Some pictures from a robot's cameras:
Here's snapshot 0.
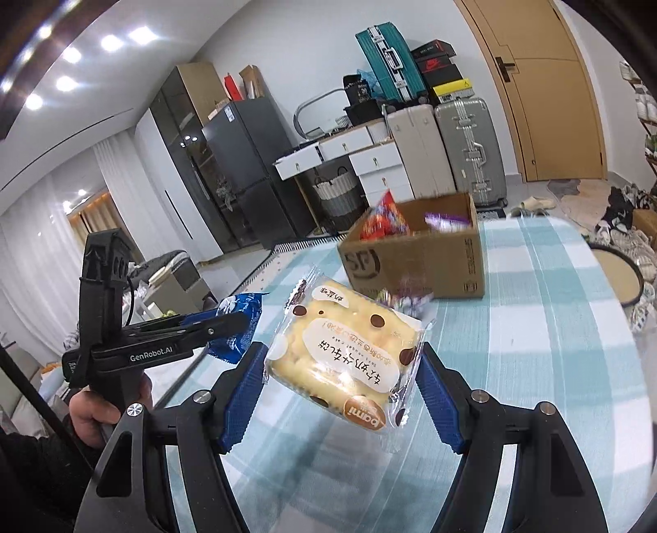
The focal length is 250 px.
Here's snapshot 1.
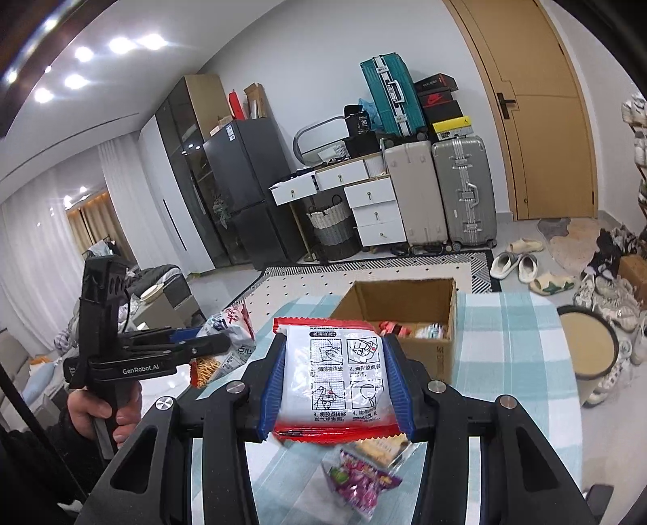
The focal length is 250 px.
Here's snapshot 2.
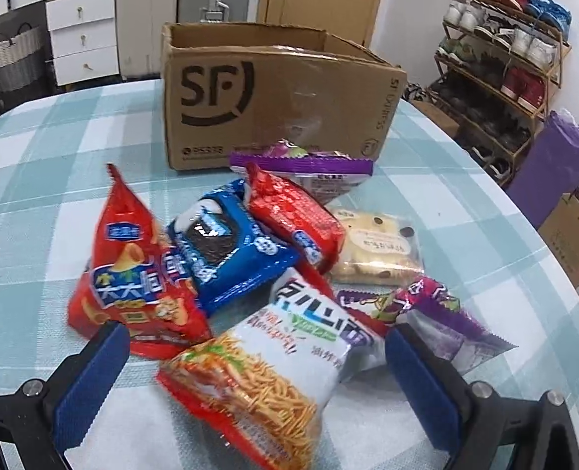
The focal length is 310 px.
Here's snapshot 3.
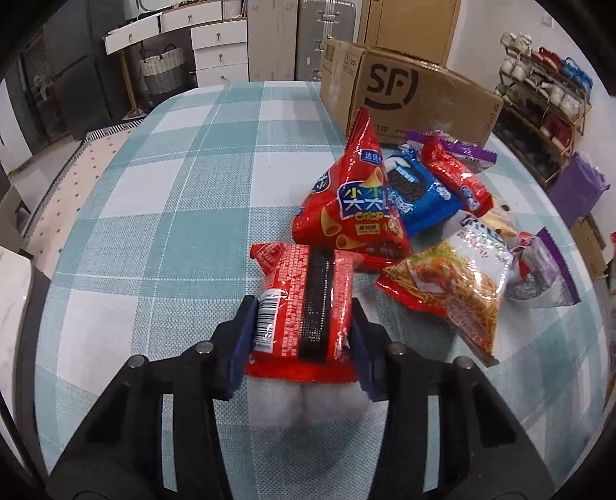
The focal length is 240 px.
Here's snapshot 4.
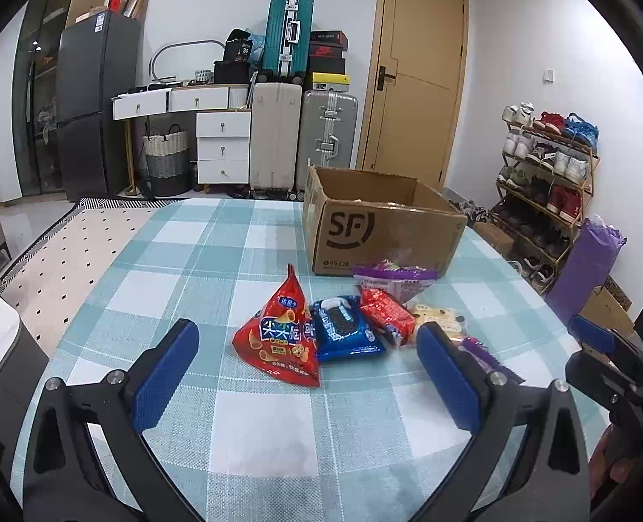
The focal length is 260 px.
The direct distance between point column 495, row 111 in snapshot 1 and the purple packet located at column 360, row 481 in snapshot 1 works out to 2.7 metres.
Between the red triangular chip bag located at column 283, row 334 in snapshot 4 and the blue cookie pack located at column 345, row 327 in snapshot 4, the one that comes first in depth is the red triangular chip bag.
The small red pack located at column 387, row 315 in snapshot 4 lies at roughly 0.3 metres from the camera.
